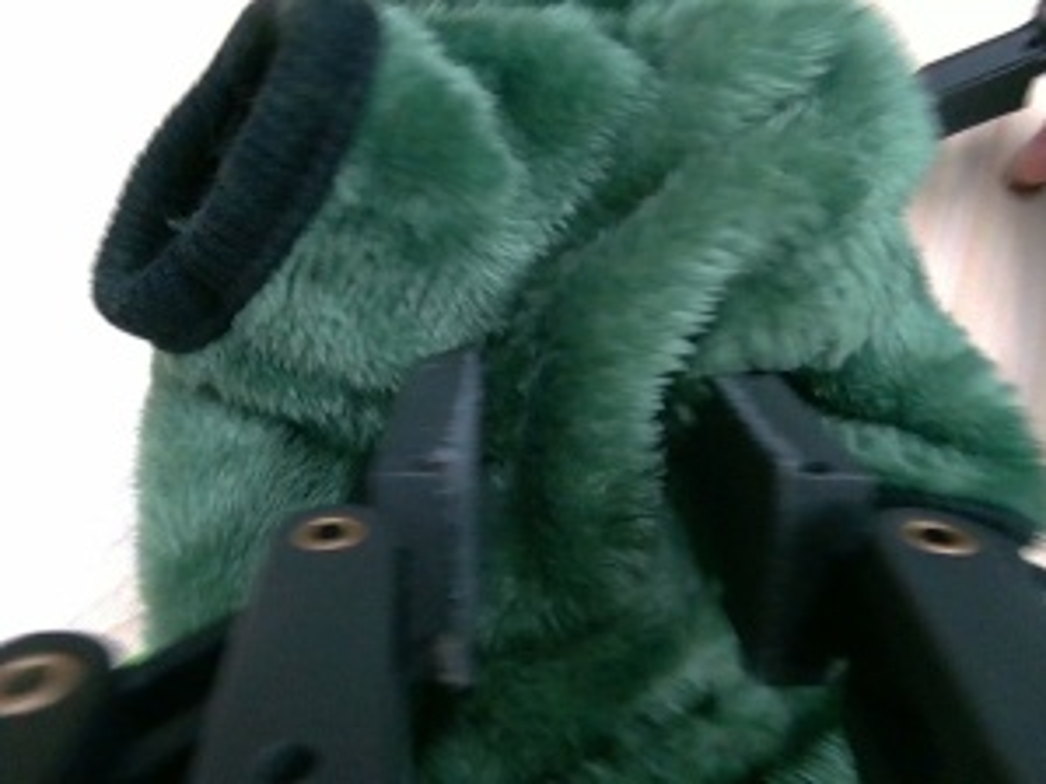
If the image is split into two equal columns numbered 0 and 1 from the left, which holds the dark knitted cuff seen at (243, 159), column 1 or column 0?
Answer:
Column 0
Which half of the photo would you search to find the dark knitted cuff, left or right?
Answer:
Left
